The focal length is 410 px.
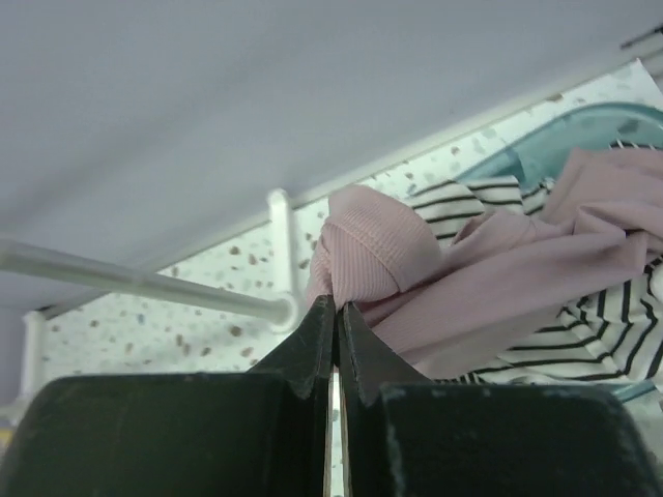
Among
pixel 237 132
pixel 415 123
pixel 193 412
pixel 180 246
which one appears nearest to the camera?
pixel 193 412

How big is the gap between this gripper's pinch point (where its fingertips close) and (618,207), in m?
0.26

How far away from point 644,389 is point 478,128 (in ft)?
1.18

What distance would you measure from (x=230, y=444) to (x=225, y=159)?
1.804 feet

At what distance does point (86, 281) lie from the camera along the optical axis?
318mm

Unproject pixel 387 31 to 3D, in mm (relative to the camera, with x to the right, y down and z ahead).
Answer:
(49, -226, 410)

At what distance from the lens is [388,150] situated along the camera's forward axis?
0.58 m

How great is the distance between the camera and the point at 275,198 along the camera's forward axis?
612 mm

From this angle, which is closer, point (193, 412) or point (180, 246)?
point (193, 412)

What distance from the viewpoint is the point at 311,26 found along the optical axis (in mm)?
389

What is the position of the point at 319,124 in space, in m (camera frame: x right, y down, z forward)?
(-0.025, -0.164, 0.515)

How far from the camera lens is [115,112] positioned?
0.44 meters

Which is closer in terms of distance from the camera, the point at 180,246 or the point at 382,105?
the point at 382,105

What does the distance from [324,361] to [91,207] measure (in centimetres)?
61.5

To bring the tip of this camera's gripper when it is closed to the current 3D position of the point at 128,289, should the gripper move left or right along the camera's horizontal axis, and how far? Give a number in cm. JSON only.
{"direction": "left", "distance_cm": 18.0}

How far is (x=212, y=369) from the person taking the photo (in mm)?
608

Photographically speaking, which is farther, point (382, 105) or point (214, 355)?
point (214, 355)

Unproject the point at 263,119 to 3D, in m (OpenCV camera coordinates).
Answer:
(-0.091, -0.163, 0.489)

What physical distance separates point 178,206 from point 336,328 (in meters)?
0.57

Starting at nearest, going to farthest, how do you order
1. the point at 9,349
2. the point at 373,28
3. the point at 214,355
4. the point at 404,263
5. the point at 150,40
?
the point at 404,263 → the point at 150,40 → the point at 373,28 → the point at 214,355 → the point at 9,349

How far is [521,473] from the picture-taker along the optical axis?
2.9cm

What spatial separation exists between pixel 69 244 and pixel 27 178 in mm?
176

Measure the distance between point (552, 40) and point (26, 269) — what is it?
0.56m

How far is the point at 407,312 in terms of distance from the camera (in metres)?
0.17

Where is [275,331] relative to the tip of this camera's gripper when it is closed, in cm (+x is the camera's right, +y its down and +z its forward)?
(-8.6, 8.6, 40.1)

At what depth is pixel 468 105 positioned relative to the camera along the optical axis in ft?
1.76

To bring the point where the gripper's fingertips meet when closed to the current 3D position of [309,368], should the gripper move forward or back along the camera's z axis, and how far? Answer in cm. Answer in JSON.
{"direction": "back", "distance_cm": 7.0}
